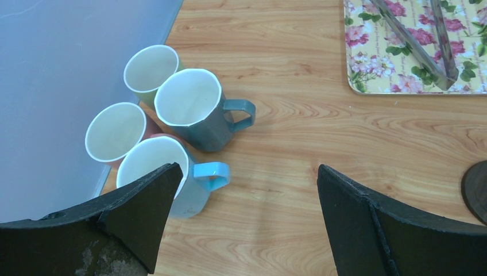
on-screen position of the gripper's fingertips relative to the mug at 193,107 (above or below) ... below
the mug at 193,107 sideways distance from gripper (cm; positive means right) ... -8
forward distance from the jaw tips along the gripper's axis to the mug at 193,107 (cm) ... 18
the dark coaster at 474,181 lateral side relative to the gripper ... right
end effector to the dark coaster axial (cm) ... 7
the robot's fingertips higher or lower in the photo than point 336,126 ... lower
